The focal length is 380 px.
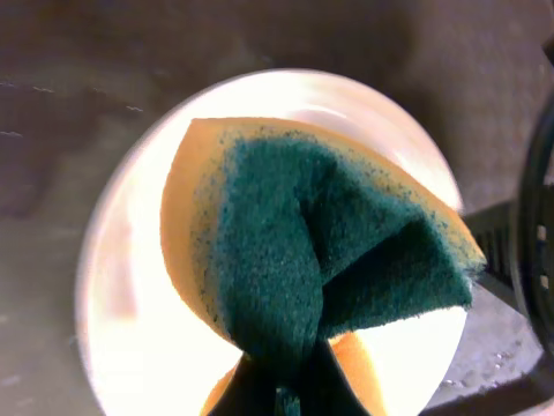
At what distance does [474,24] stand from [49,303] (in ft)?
0.890

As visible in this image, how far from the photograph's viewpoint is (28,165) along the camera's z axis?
0.480ft

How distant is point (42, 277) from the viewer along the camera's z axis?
0.489ft

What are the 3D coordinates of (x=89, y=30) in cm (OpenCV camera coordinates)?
(-7.5, -7.1, 15.2)

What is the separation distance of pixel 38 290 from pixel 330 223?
0.422 feet

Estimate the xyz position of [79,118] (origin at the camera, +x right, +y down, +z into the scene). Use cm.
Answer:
(-7.9, -3.6, 15.2)

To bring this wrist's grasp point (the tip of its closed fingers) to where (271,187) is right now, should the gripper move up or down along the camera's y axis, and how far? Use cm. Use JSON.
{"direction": "up", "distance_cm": 3.8}

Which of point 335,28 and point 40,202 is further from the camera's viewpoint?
point 335,28

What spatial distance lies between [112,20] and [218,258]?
13.3cm

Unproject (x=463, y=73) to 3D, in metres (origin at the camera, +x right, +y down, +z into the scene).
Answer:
(0.114, -0.082, 0.223)

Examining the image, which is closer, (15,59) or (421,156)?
(15,59)

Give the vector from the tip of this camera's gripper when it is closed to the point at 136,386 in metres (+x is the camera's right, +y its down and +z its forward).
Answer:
(-0.063, 0.043, 0.068)

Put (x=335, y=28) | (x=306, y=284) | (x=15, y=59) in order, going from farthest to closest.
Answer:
1. (x=335, y=28)
2. (x=15, y=59)
3. (x=306, y=284)

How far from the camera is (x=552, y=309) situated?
149 mm

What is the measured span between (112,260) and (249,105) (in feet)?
0.296

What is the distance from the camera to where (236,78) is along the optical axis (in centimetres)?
17.4

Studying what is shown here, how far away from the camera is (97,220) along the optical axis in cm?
15.5

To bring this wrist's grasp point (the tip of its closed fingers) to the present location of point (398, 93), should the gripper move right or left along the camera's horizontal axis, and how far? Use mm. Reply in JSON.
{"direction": "right", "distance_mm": 65}

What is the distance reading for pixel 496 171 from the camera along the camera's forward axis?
9.29 inches

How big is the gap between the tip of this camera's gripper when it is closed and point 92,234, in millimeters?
101

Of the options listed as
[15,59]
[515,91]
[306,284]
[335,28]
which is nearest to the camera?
[306,284]

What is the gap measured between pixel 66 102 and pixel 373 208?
0.434 ft

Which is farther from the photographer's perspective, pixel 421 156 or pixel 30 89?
pixel 421 156

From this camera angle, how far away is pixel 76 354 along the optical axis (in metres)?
0.155

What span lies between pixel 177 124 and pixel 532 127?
0.766 ft

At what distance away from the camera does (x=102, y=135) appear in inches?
6.10

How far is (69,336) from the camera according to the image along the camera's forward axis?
0.503 ft
